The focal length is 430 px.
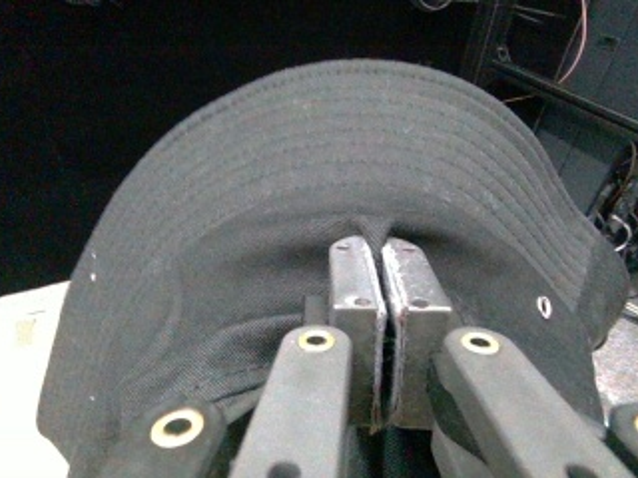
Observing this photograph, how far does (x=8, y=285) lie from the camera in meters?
1.119

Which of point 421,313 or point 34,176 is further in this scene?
point 34,176

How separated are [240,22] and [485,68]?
2.455 feet

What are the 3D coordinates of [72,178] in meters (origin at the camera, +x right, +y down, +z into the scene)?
(-0.577, -0.143, 1.024)

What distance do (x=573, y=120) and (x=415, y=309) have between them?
1334 millimetres

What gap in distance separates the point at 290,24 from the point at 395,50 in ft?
1.097

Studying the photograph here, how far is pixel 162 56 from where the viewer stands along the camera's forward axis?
0.964m

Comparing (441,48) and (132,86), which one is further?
(441,48)

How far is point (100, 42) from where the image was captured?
0.896m

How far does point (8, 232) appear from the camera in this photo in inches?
40.66

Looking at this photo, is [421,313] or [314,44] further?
[314,44]

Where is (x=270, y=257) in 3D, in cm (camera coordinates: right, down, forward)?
(-1.2, 0.5, 11.2)

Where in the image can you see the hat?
(335, 158)

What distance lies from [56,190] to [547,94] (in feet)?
4.180

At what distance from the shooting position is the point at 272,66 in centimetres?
109.0

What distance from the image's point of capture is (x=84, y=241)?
113.7 cm

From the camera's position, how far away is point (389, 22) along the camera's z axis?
1.168m

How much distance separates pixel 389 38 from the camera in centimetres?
119.2
